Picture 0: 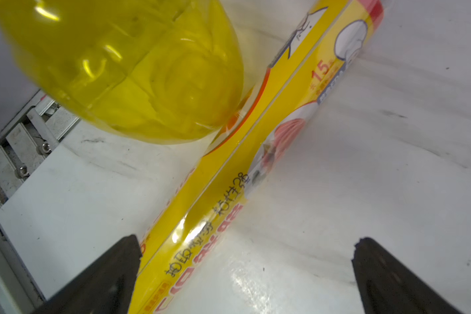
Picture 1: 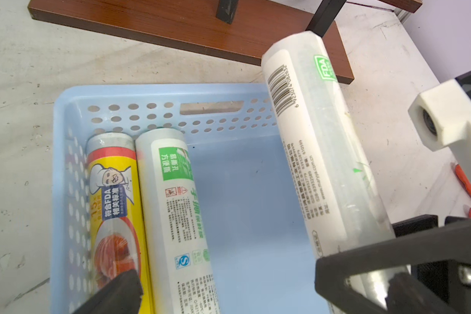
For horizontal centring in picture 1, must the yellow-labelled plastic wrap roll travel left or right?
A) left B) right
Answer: B
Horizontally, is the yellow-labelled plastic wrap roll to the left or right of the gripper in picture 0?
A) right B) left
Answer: A
